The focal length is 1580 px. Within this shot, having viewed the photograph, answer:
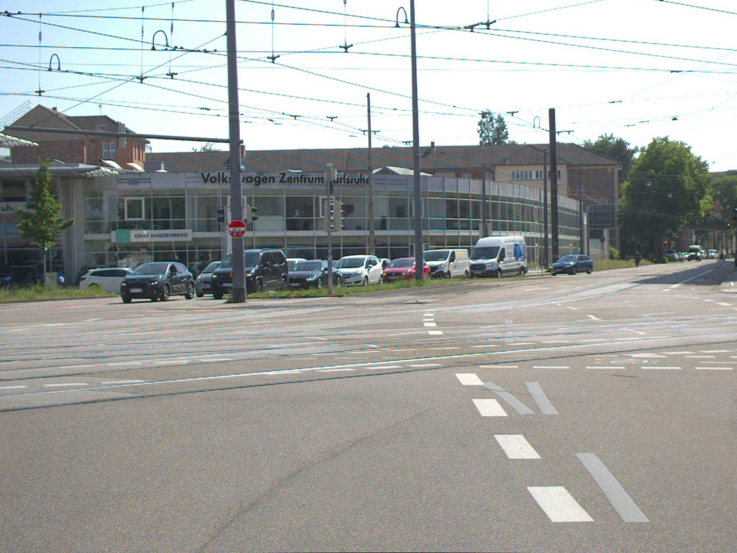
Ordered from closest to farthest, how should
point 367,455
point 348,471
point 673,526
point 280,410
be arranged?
point 673,526 → point 348,471 → point 367,455 → point 280,410

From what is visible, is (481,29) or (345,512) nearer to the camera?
(345,512)

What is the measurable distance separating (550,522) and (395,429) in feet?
15.8

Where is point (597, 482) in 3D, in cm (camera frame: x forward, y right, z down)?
(1104, 161, 144)

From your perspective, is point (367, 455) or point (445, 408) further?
point (445, 408)

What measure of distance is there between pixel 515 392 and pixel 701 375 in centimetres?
336

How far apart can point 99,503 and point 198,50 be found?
1966 cm

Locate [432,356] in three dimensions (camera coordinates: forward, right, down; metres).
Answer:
(22.83, 0.93, 1.16)

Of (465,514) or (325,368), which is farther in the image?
(325,368)

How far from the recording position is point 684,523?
9400mm

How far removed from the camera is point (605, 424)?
14605 mm

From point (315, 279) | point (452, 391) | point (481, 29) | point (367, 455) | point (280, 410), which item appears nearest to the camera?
point (367, 455)

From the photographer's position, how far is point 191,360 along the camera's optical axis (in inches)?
903

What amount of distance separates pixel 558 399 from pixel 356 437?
3718 millimetres

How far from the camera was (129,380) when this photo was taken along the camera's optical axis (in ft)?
63.3

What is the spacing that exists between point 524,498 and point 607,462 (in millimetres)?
1969

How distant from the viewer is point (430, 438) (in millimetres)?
13708

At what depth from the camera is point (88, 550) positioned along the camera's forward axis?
27.9 feet

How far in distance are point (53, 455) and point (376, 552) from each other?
470 centimetres

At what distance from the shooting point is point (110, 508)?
9917 mm

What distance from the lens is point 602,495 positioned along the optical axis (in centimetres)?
1054

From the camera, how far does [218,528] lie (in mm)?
9253

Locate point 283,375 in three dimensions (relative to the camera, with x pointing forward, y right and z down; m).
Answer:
(19.76, -1.07, 1.23)
